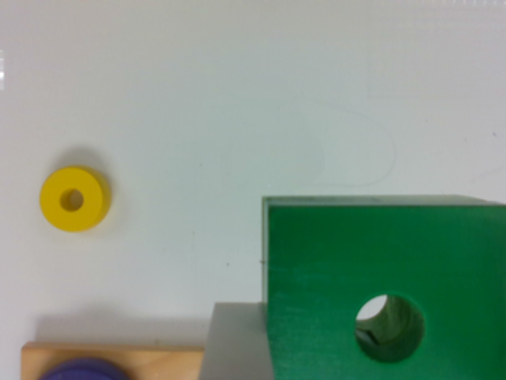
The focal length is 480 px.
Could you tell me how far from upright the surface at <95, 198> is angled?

78°

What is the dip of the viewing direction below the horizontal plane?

89°

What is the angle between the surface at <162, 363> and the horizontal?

1°

